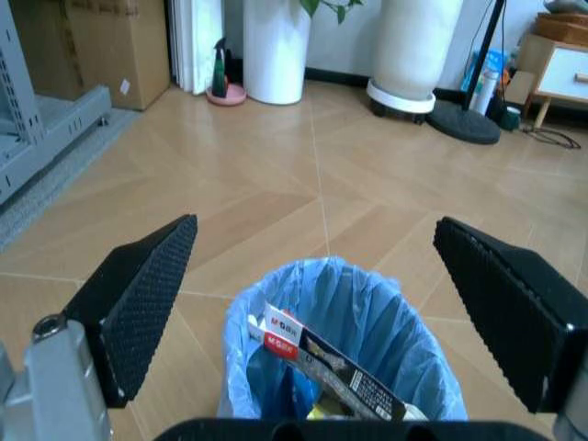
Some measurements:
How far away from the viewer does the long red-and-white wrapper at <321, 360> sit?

33cm.

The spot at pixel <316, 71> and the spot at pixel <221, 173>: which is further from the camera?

The spot at pixel <316, 71>.

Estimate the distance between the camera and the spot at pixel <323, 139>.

141cm.

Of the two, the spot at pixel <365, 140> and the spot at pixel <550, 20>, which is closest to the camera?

The spot at pixel <365, 140>.

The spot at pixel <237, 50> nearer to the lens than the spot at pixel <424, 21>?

Nope.

